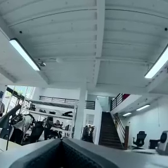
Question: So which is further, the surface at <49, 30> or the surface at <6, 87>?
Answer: surface at <6, 87>

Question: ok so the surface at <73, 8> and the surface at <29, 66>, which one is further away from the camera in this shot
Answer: surface at <29, 66>

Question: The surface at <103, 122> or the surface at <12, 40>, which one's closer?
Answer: surface at <12, 40>

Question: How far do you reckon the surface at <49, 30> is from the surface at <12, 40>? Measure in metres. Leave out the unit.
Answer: 0.68

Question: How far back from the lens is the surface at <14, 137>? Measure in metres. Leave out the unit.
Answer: 1.32

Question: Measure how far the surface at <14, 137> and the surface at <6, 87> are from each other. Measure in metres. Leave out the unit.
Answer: 3.48

